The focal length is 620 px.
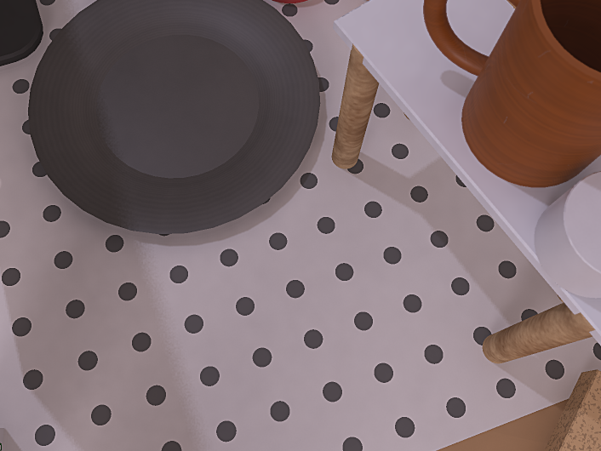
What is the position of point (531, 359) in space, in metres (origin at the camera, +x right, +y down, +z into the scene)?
(0.150, 0.087, 0.402)

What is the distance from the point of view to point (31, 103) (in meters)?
0.43

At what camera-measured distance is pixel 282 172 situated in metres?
0.42

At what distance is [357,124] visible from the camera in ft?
1.23

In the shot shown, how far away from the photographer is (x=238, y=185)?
1.384 ft

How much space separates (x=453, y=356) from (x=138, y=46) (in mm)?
318

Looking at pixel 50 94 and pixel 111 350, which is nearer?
pixel 111 350

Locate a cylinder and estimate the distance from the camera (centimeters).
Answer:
(592, 236), 24.7 centimeters

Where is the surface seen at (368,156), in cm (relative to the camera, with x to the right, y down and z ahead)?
(4.9, -5.0, 44.4)

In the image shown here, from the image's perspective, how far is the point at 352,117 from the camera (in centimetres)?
36.8

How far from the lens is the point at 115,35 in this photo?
459mm

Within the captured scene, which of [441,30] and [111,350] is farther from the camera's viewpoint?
[111,350]

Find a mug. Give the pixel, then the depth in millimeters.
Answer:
(533, 79), 225 millimeters

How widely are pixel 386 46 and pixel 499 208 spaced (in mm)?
99

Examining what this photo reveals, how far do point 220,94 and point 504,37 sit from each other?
0.831 ft

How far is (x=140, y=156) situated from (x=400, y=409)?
245 millimetres

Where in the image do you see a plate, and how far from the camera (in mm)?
(174,105), 448 mm

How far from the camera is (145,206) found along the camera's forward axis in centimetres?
41.5

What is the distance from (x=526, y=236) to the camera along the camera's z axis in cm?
28.0
